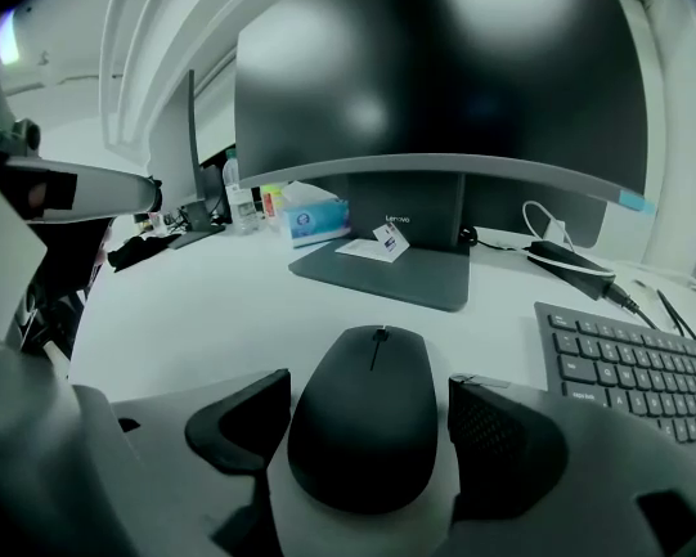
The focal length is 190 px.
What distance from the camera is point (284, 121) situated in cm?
21.3

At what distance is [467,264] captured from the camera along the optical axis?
207mm

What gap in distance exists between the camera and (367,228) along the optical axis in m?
0.298

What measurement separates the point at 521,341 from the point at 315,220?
0.322 metres

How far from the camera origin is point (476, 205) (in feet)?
1.087

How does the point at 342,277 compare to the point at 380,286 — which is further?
the point at 342,277

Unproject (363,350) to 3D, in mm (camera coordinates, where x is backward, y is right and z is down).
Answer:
(-107, 8, 41)

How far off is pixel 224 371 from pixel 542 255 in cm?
38.0

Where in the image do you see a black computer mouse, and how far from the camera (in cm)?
(368, 443), 7.1 cm

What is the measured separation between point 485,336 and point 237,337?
20.3cm

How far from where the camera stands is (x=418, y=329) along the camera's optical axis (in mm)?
142

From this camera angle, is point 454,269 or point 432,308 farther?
point 454,269

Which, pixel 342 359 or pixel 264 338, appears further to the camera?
pixel 264 338

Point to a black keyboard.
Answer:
(656, 380)

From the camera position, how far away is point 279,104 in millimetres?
206

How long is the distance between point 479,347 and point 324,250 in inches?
9.03

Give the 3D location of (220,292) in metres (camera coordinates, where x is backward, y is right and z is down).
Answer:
(-0.229, -0.163, 0.018)

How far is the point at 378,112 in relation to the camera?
6.10 inches

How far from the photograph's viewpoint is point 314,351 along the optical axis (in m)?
0.137
